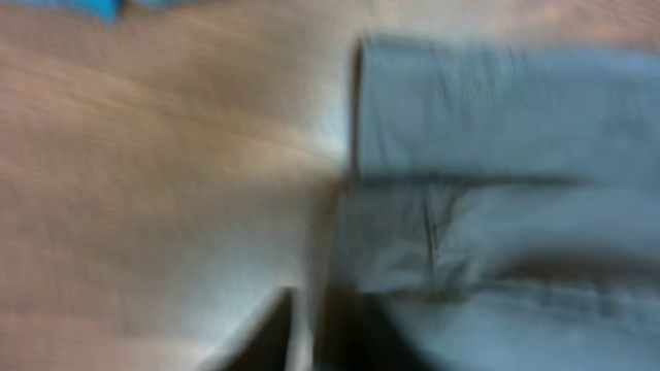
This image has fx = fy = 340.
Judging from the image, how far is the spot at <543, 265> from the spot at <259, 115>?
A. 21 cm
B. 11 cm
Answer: A. 21 cm
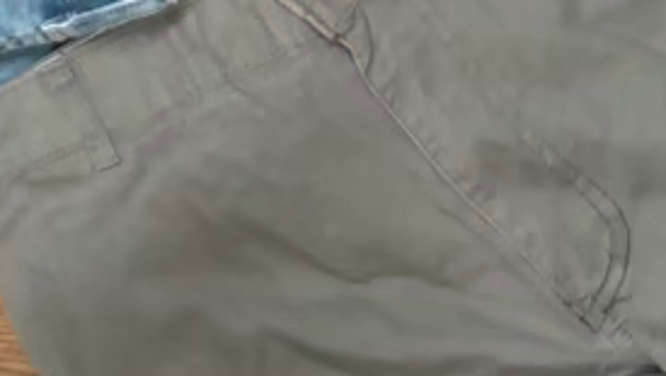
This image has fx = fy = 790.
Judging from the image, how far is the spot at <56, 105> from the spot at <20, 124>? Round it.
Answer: 2 cm.
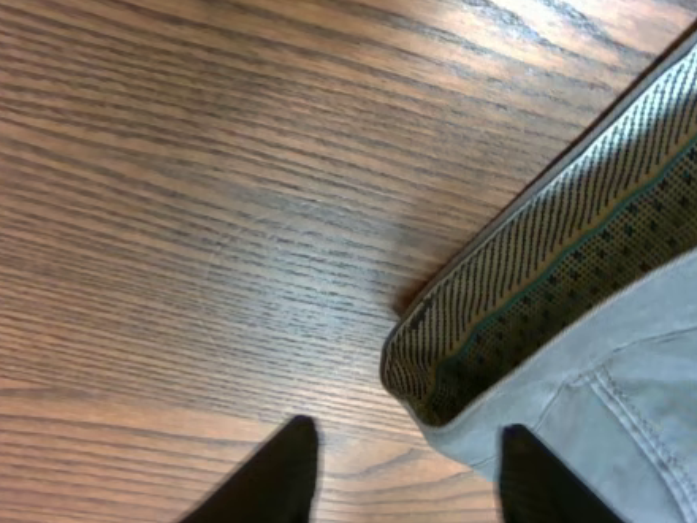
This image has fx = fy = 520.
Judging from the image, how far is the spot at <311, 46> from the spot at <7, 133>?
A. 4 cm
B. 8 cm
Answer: B. 8 cm
